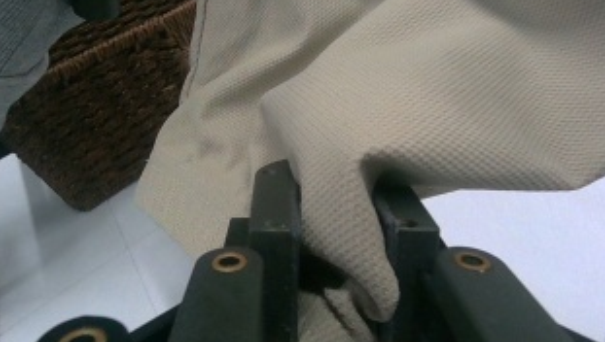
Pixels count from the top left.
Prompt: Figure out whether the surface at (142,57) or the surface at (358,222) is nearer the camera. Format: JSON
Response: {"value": "surface at (358,222)"}

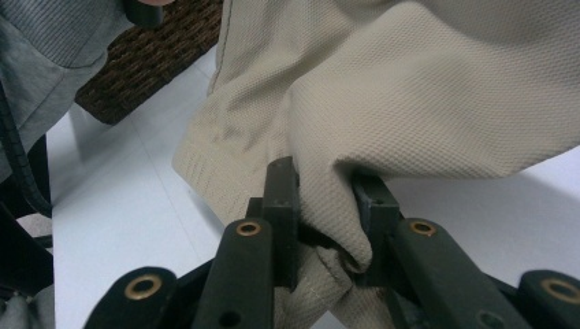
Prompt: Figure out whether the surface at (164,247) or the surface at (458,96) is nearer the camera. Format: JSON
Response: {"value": "surface at (458,96)"}

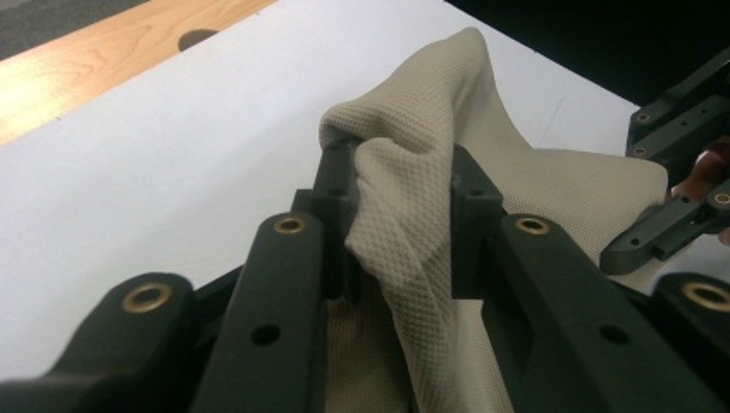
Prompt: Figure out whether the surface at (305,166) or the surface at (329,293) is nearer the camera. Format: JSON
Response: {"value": "surface at (329,293)"}

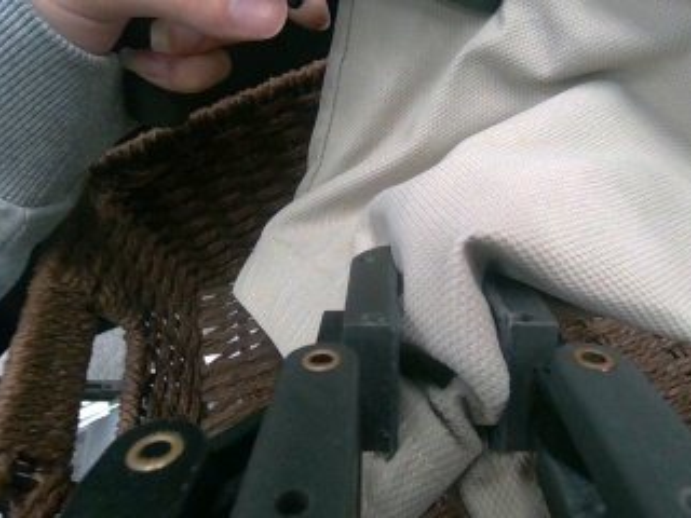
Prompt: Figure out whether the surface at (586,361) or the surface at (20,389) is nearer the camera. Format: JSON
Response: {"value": "surface at (586,361)"}

